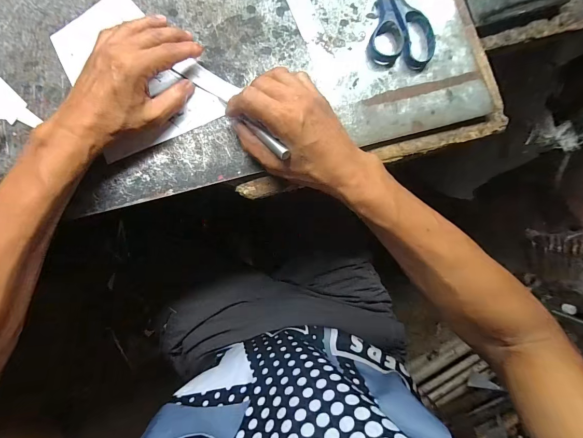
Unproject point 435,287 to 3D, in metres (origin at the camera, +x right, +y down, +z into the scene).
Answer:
(0.140, 0.067, 0.319)

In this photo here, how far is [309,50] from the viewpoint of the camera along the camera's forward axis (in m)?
0.345

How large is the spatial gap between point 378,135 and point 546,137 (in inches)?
22.83

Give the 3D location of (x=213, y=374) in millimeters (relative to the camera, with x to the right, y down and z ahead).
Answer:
(-97, 189, 371)

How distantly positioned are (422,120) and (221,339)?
0.427 meters

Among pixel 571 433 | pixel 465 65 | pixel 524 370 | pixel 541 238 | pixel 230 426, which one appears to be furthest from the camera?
pixel 541 238

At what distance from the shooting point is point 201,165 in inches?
12.40

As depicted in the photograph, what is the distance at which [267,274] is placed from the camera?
1.774 feet

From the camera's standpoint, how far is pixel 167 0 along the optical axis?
323mm

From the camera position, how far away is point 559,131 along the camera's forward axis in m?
0.706

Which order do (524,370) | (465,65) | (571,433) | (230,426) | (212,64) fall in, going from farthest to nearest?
(465,65) → (212,64) → (230,426) → (524,370) → (571,433)

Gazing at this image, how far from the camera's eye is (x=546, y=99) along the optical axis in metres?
0.676

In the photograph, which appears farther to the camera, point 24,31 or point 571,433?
point 24,31

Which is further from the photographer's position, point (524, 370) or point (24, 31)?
point (24, 31)

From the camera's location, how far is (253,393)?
12.55 inches

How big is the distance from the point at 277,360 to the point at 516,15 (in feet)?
1.698

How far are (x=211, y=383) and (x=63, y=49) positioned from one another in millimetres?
401

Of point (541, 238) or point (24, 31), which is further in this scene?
point (541, 238)

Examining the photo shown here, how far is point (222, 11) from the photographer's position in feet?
1.098

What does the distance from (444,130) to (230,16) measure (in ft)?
0.898

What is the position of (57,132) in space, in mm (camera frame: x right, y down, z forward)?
(-198, -73, 242)

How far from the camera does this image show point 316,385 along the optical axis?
288 mm

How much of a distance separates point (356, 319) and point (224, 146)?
0.339 metres
